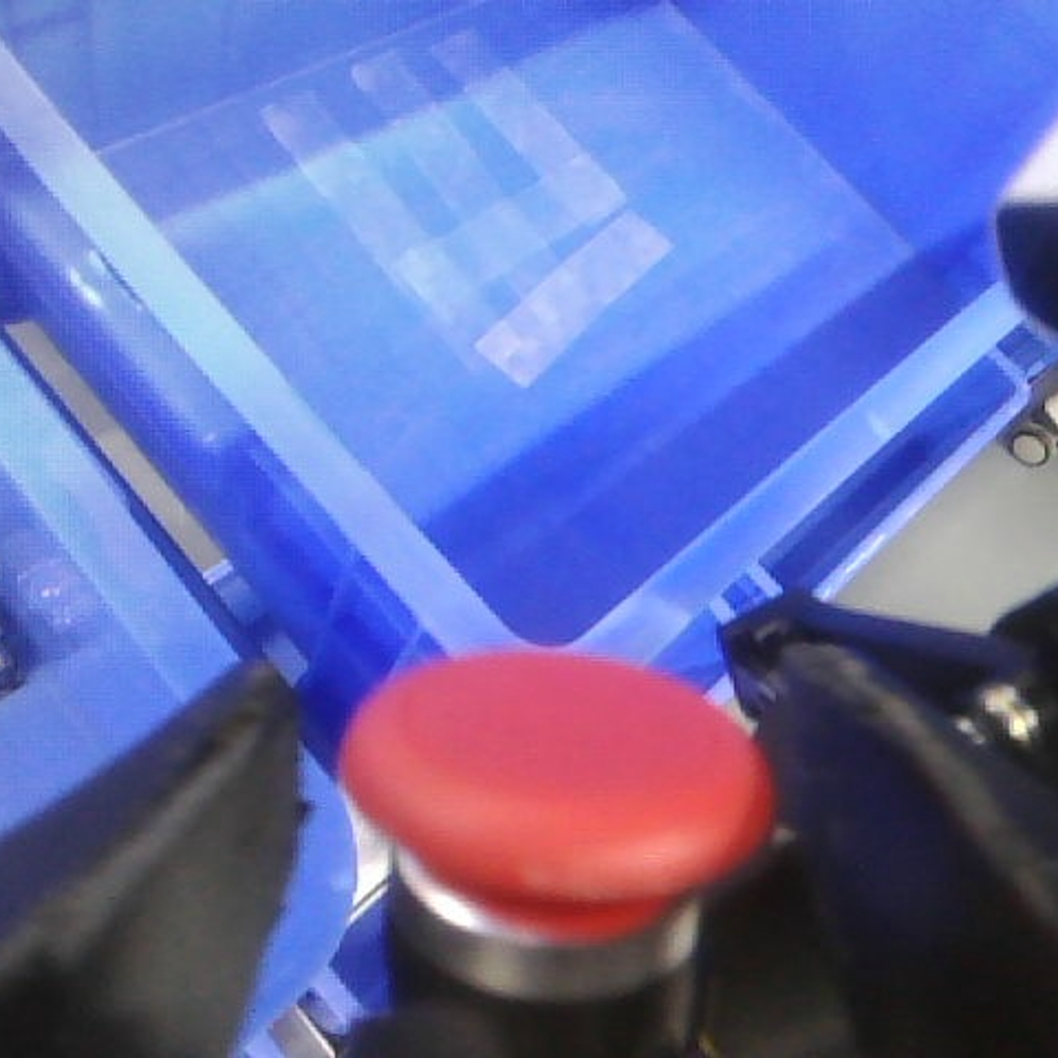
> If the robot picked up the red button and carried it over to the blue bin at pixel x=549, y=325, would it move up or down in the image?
Up
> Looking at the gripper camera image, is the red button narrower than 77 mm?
Yes
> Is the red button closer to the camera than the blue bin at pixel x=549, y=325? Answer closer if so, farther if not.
Closer
